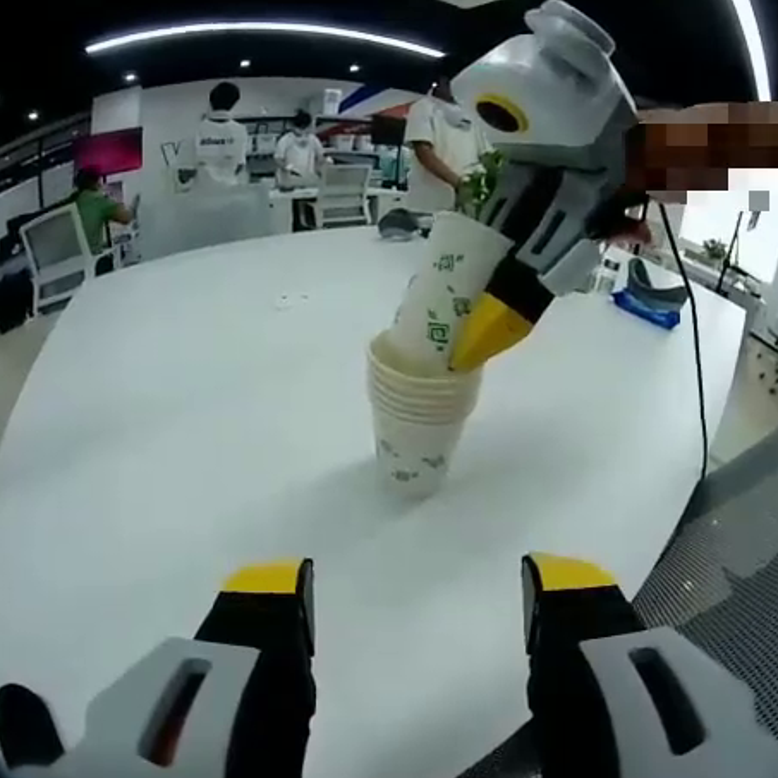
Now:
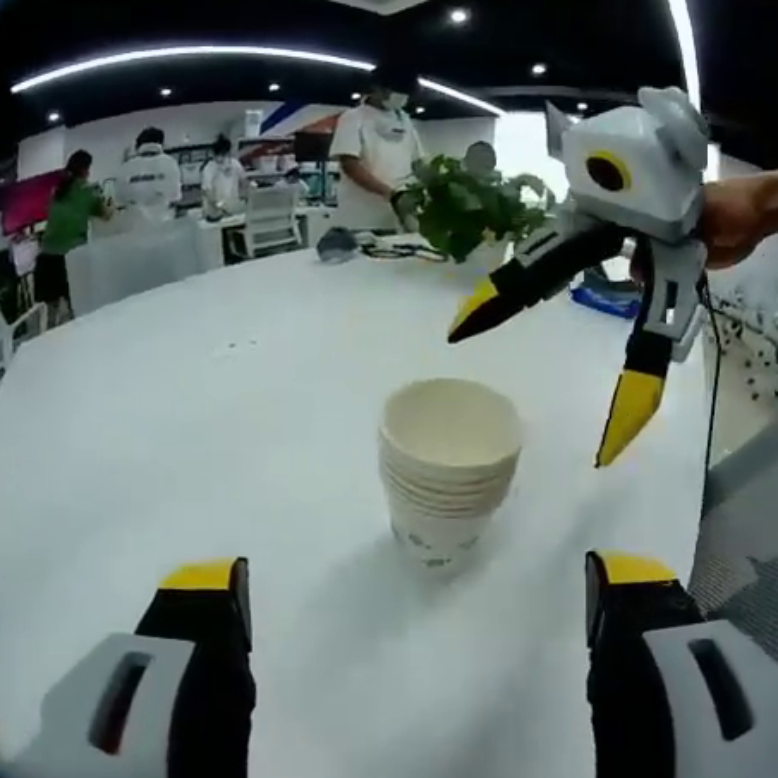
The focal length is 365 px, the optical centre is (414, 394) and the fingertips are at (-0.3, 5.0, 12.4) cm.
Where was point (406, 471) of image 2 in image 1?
[393, 391]
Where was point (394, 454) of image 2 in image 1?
[383, 377]
